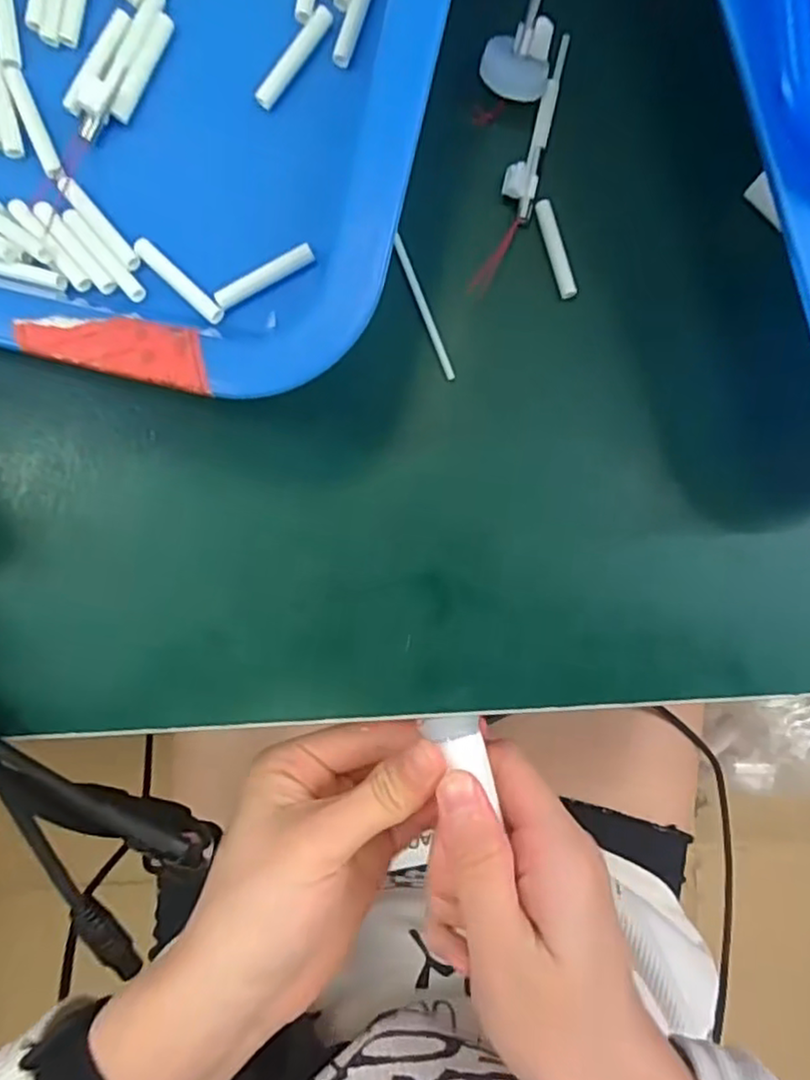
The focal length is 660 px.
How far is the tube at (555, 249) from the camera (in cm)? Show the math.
Edge pixels: (540, 199), (570, 299)
Physical size: about 3.4 cm
Size in pixels = sqrt((570 - 540)^2 + (299 - 199)^2) = 104 px
Distance = focal length * physical size / size in pixels = 660 * 3.4 / 104 = 21.6 cm
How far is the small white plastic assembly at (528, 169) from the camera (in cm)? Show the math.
Edge pixels: (564, 33), (521, 223)
Physical size: about 6.2 cm
Size in pixels = sqrt((564 - 521)^2 + (223 - 33)^2) = 195 px
Distance = focal length * physical size / size in pixels = 660 * 6.2 / 195 = 21.0 cm
